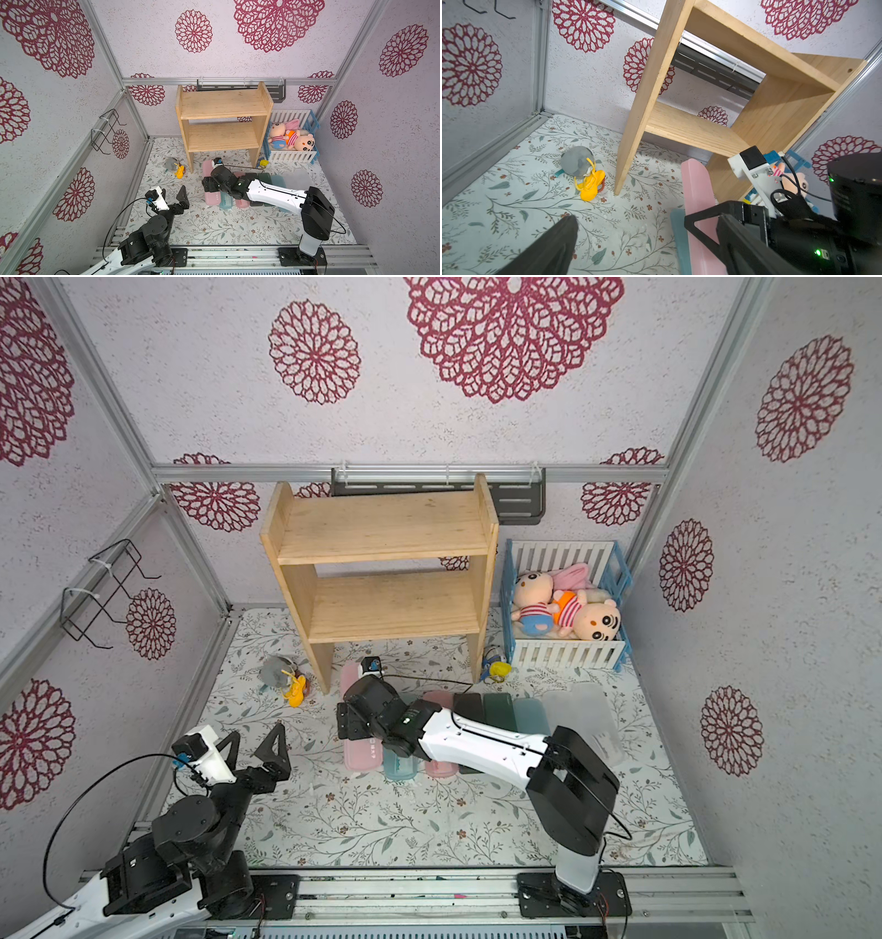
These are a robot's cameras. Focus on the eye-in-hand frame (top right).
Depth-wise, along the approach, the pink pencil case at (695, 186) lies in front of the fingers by 13 cm.
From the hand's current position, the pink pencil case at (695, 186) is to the right.
